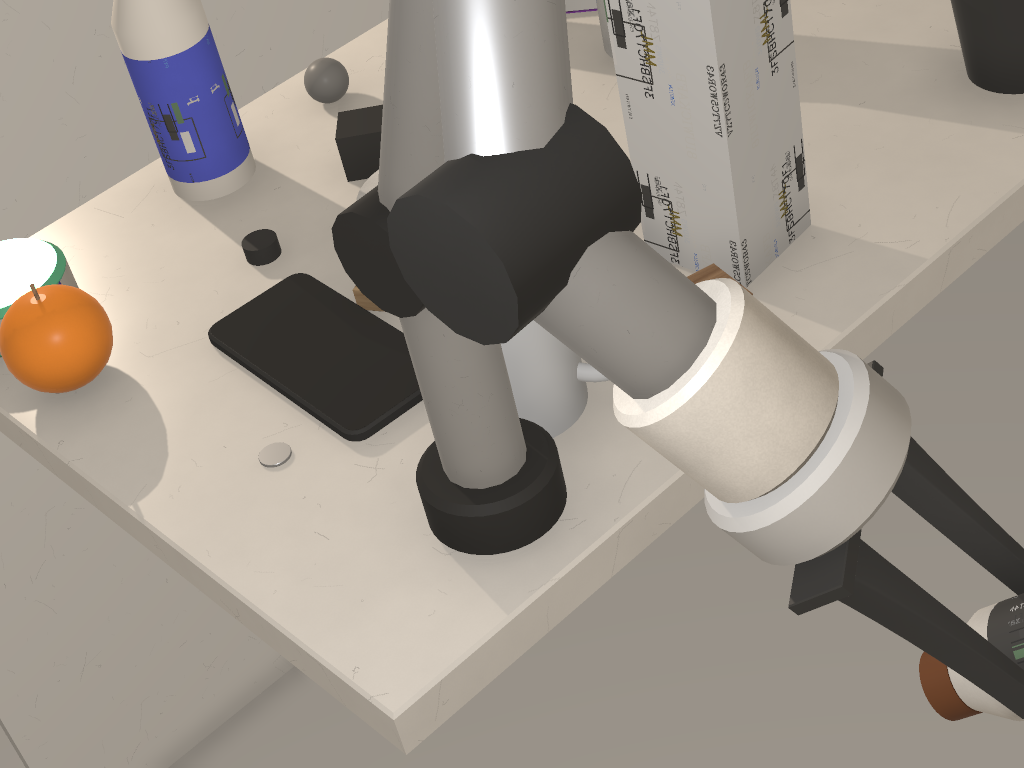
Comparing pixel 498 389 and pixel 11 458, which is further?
pixel 11 458

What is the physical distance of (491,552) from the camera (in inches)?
33.60

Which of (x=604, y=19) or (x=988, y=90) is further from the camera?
(x=604, y=19)

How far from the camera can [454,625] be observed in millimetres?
829

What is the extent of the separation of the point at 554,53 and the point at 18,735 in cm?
143.6

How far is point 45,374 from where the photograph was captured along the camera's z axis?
0.995 meters

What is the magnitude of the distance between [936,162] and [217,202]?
468mm

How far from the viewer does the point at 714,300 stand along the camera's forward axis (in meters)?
0.569

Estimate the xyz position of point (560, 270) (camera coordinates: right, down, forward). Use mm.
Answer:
(15, -35, 528)

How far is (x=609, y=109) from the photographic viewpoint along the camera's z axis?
3.791 ft

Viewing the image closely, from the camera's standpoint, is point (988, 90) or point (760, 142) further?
point (988, 90)

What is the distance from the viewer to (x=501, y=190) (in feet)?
1.699

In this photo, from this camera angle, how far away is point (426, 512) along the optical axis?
86.5 centimetres

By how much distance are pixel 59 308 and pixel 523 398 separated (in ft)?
0.947

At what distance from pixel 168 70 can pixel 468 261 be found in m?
0.633

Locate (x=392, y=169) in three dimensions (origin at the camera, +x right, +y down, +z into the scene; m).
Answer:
(-0.050, -0.089, 0.719)

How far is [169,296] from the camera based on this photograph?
108.5cm
